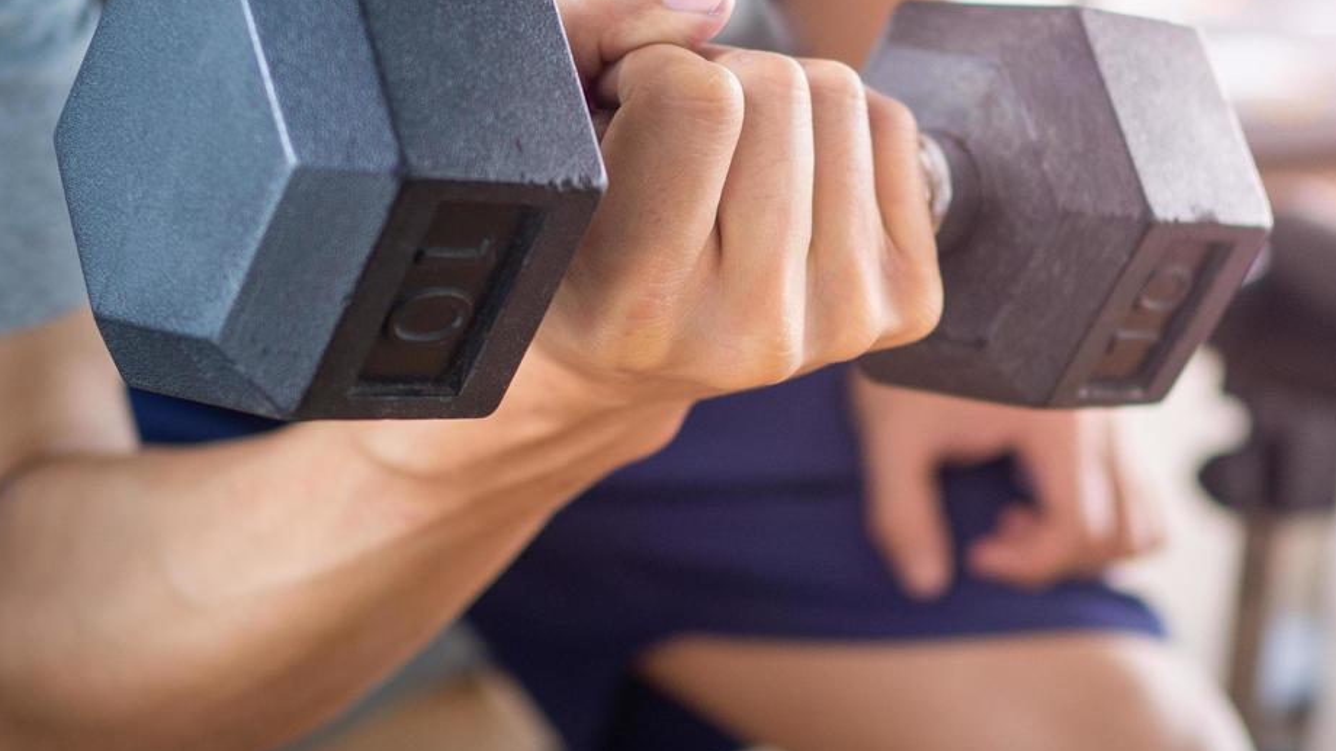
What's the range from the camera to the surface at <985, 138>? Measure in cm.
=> approx. 74.8 cm
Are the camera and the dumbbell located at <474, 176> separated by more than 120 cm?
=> no
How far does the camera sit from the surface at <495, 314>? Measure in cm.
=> approx. 63.9 cm
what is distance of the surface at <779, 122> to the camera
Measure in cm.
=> approx. 67.1 cm
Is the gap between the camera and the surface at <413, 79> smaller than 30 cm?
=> no
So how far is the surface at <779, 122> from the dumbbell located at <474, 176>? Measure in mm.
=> approx. 93 mm
